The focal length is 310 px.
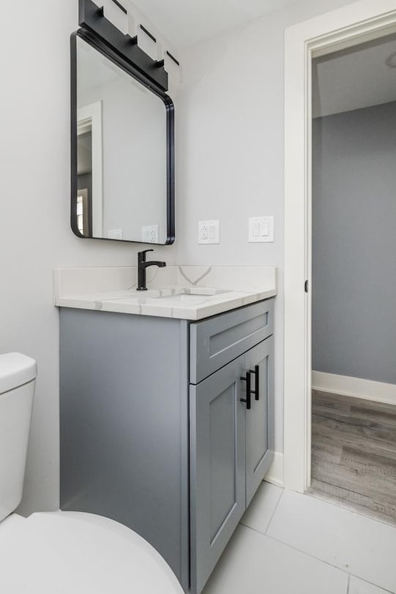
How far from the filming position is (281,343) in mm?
1488

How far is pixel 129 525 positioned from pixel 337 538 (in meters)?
0.79

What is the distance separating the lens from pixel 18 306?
1058mm

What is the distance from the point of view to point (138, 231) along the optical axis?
4.99 ft

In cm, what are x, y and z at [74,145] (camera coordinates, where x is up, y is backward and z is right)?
(57, -119, -47)

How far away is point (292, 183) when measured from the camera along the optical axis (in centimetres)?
139

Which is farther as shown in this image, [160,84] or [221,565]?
[160,84]

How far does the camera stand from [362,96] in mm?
2177

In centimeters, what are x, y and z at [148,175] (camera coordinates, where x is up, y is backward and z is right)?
(61, -157, -24)

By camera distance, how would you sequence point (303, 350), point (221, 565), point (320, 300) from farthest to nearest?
point (320, 300) → point (303, 350) → point (221, 565)

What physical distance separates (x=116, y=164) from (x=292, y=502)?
168 centimetres

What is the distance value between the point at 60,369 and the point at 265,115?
1.43 metres

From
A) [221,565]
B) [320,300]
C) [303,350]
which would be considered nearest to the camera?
[221,565]

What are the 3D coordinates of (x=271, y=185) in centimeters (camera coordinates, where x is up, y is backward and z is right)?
(53, -146, 35)

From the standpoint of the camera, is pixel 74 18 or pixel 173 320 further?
pixel 74 18

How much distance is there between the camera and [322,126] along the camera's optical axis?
2.49 m

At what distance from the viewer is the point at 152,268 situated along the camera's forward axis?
1.62m

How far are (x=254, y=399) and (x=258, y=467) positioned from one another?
0.31m

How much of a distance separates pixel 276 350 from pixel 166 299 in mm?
607

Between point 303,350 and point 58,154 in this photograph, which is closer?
point 58,154

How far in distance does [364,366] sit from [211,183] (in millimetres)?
1881

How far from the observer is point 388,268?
7.60 feet

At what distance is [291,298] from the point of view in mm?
1443
